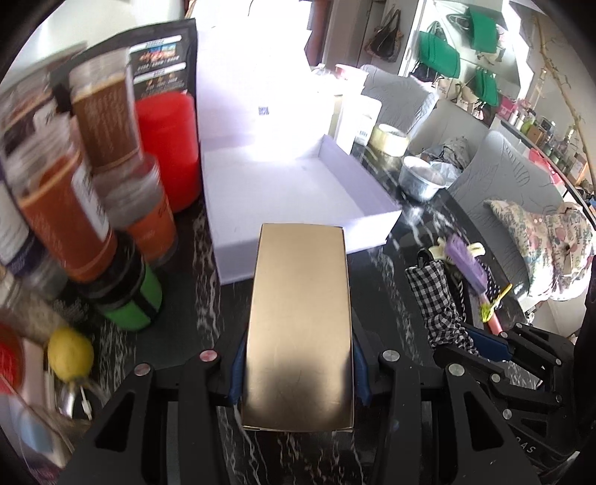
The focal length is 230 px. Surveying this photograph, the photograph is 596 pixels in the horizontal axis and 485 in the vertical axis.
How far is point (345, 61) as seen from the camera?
2251 millimetres

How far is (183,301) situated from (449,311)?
0.233 m

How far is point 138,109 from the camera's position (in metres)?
0.170

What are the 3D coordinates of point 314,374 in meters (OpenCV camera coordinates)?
(0.007, 0.048, 0.082)

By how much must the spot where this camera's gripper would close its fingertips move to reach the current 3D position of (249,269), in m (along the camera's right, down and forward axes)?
(-0.049, -0.018, 0.102)

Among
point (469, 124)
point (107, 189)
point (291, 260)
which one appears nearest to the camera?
point (291, 260)

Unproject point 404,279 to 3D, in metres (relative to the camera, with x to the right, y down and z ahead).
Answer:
(0.138, 0.034, 0.269)

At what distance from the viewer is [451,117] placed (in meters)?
1.598

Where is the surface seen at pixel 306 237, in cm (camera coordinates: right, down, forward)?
(0.5, -0.8, 11.4)

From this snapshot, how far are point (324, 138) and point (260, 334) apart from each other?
0.381 meters

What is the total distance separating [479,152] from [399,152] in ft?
0.945

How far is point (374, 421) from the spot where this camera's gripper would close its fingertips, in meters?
0.147

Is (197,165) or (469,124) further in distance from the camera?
(469,124)

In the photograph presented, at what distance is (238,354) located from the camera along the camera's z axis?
3.18 inches

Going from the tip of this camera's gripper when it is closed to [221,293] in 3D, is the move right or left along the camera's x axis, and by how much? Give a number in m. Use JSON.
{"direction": "left", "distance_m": 0.078}

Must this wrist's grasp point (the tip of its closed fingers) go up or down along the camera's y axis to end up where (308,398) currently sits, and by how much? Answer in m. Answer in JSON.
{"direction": "down", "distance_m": 0.022}

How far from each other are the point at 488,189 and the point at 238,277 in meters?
0.672

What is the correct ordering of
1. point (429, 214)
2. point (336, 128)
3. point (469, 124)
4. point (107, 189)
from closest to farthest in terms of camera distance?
1. point (107, 189)
2. point (429, 214)
3. point (336, 128)
4. point (469, 124)

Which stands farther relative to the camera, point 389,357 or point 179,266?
point 179,266

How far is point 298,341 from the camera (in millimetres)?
88

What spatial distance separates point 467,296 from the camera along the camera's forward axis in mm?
245

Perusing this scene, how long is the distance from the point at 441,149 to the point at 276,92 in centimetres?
196.3

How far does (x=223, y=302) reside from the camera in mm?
220

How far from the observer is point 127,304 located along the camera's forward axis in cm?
15.0

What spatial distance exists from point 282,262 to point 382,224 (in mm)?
196

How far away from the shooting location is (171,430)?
0.132 m

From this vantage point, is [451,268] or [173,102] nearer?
[173,102]
